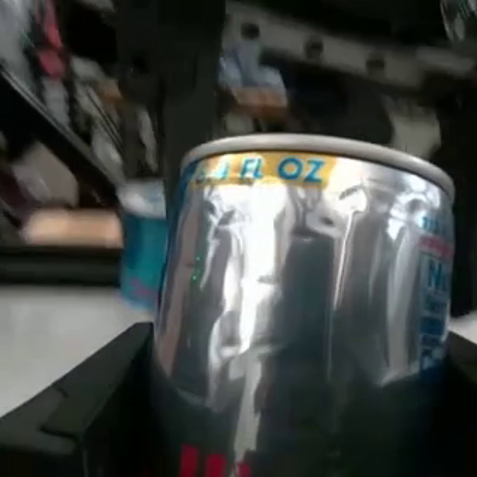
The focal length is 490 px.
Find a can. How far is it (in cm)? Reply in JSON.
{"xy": [304, 314], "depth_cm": 6.7}
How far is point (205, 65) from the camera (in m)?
0.119
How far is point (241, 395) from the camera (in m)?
0.066
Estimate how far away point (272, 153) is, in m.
0.071
